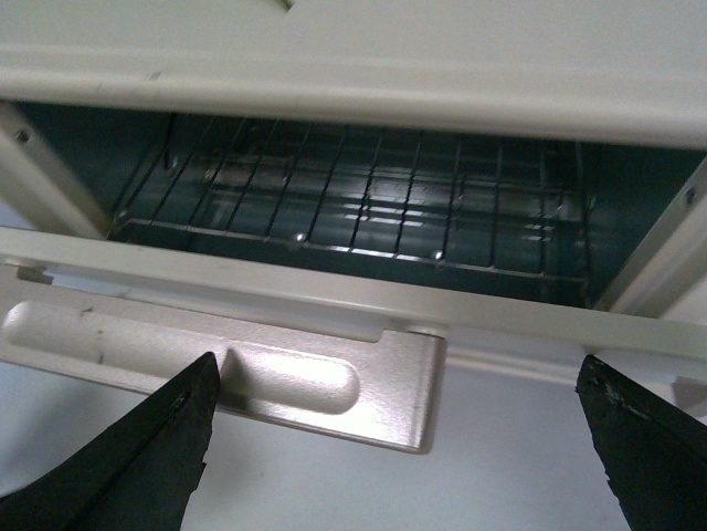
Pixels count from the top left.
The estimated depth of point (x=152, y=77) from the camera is 113mm.
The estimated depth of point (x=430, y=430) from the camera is 99mm.
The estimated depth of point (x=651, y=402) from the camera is 82mm.
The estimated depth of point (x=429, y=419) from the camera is 100mm.
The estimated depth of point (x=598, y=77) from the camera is 99mm.
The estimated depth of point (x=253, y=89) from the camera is 109mm.
